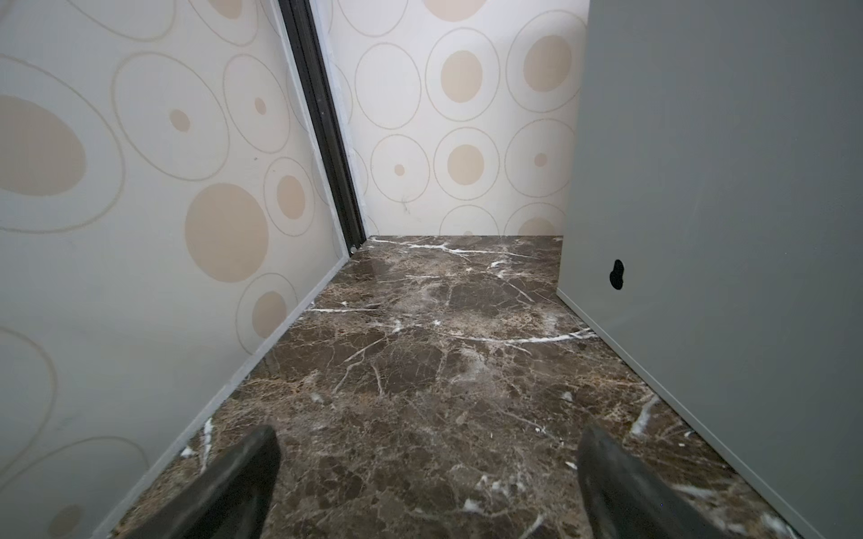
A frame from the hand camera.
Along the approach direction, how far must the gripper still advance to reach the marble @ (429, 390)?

4.9 inches

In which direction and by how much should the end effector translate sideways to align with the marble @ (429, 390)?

0.2 inches to the right

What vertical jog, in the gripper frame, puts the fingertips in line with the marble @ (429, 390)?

4.4 inches down

